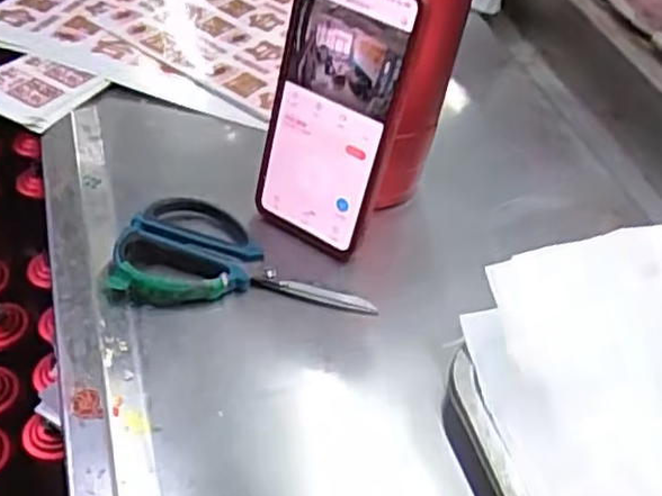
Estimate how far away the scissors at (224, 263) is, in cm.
50.3
